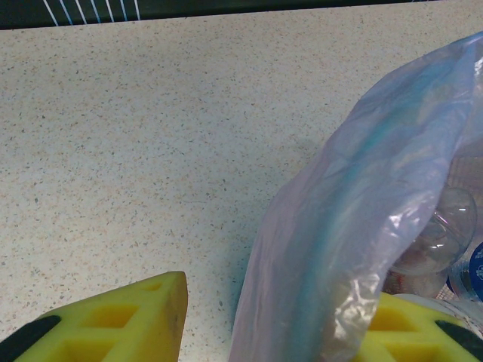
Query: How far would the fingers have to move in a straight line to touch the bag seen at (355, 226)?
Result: From the end effector fingertips to the bag seen at (355, 226) it is 1.8 in.
